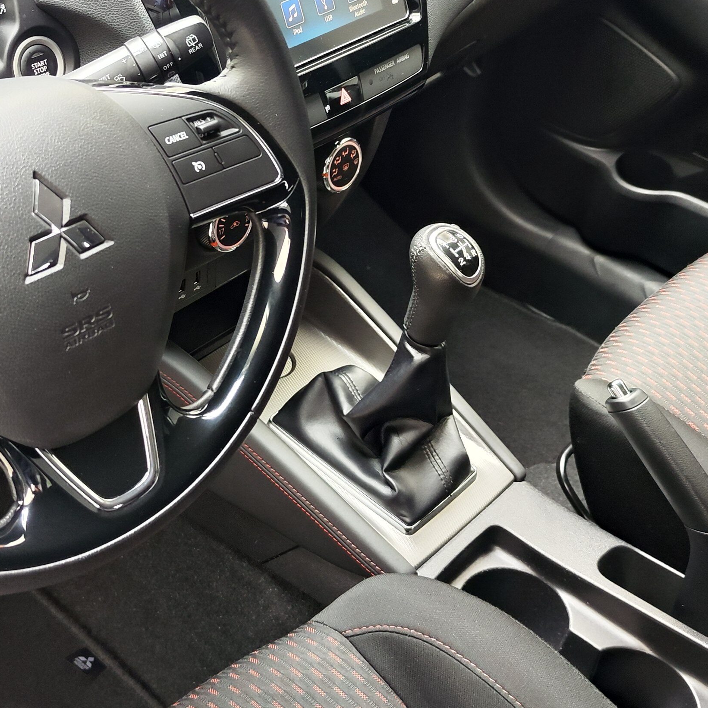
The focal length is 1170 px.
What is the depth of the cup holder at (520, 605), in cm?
92.6
